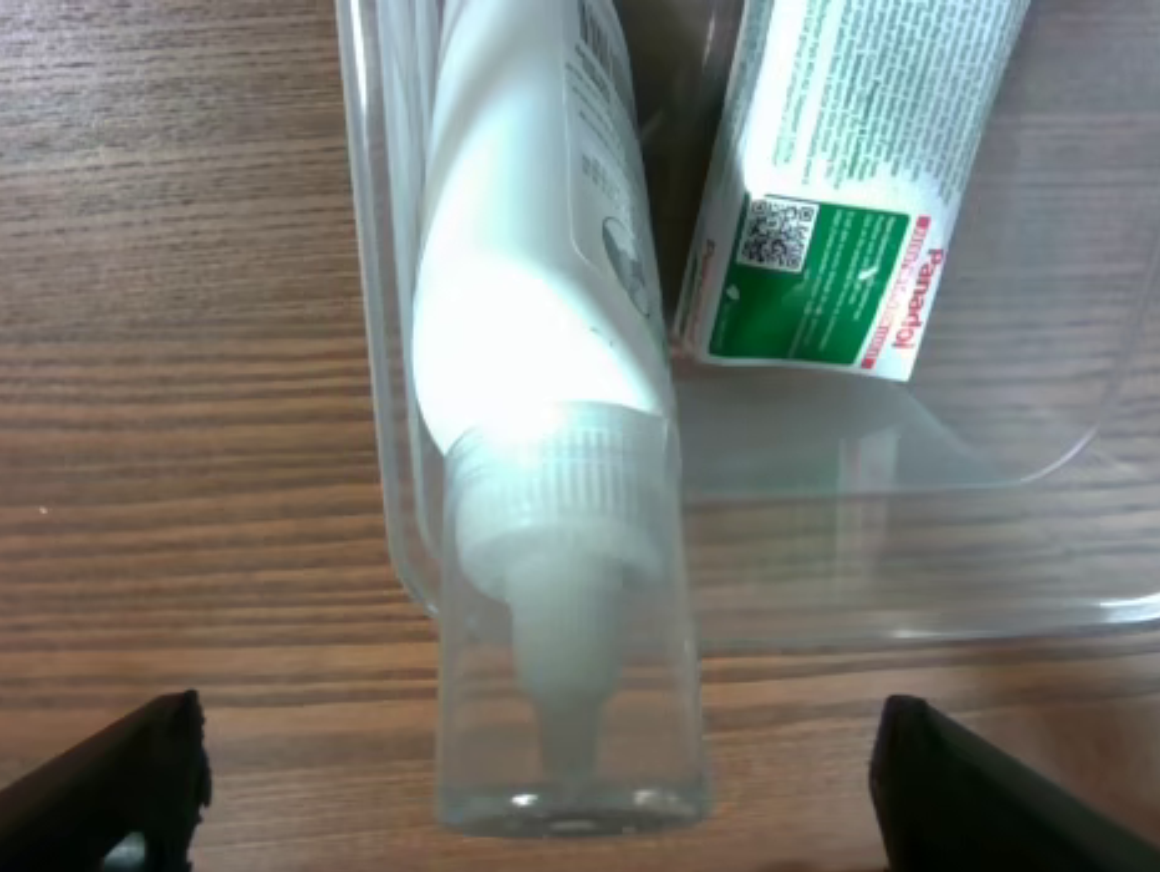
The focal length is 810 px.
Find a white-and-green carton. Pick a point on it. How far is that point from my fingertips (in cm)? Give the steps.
Where the fingertips would meet: at (537, 737), depth ≈ 9.5 cm
White-and-green carton: at (867, 75), depth ≈ 14.6 cm
Ahead = object depth - fingertip depth = 14.6 - 9.5 = 5.1 cm
Right of the fingertips ≈ 5.9 cm
Down from the fingertips ≈ -10.2 cm
Total distance = √(ahead² + right² + down²) = √(5.1² + 5.9² + (-10.2)²) = 12.8 cm
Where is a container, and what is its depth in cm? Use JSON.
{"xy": [1044, 489], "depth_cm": 22.8}
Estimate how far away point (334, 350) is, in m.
0.201
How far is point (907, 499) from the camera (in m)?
0.227
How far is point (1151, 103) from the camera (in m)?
0.185
